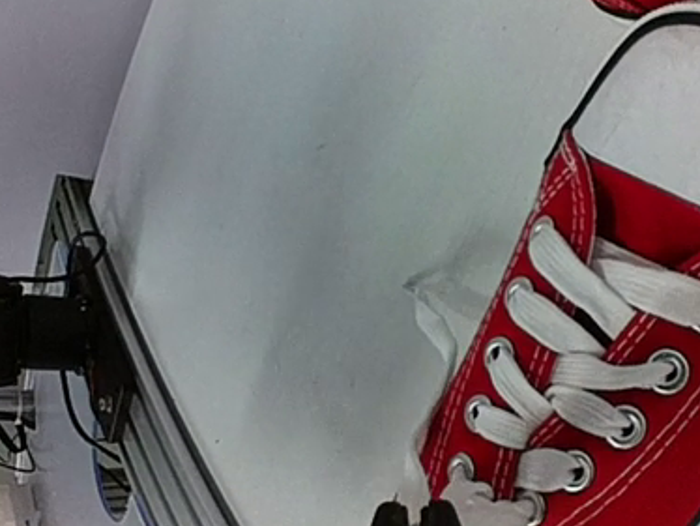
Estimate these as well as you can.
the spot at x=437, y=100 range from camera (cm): 25.2
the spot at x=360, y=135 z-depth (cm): 28.9
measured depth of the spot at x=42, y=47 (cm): 54.3
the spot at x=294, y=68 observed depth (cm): 33.9
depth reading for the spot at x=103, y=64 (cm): 58.2
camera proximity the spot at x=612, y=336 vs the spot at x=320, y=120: spot at x=612, y=336
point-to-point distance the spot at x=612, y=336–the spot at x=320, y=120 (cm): 21.0
